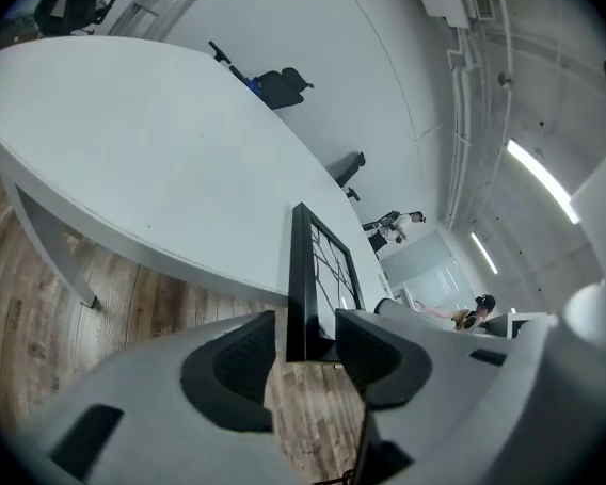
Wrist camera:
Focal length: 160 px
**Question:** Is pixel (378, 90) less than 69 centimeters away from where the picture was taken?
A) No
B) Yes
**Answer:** A)

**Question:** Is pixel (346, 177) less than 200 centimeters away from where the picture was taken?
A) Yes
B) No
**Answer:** B)

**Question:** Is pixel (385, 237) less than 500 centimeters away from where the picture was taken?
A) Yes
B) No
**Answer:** A)

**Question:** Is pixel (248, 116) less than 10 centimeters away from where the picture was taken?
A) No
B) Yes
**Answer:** A)

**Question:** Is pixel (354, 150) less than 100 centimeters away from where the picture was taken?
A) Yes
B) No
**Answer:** B)

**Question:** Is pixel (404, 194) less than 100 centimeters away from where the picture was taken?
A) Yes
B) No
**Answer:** B)

